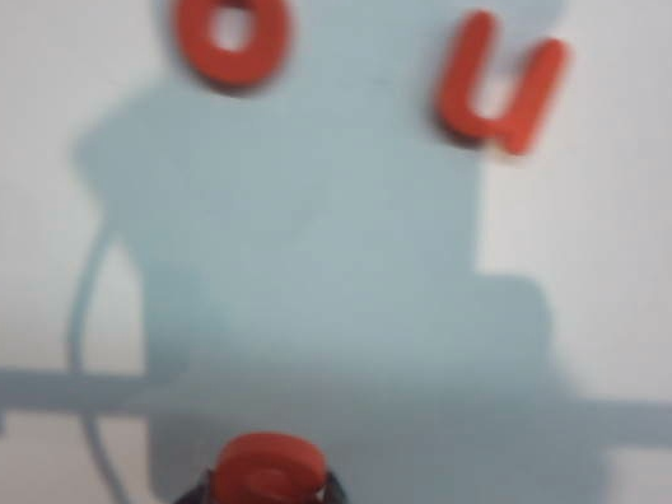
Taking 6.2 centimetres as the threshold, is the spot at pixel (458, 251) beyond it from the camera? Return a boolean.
true
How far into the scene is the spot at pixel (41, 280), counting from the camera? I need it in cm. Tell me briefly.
13.4 centimetres, roughly.
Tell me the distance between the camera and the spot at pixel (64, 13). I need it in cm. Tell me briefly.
Estimated at 12.2 centimetres.
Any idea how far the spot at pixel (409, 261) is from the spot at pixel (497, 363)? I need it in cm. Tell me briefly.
Somewhere around 3.1 centimetres.
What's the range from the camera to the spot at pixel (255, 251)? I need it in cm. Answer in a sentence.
The camera is 13.0 centimetres from the spot at pixel (255, 251).
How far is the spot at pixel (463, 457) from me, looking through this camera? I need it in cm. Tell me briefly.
13.7 centimetres from the camera.
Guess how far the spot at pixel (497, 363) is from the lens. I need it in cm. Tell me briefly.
Roughly 13.2 centimetres.
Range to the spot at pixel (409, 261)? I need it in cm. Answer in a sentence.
Its depth is about 12.9 centimetres.
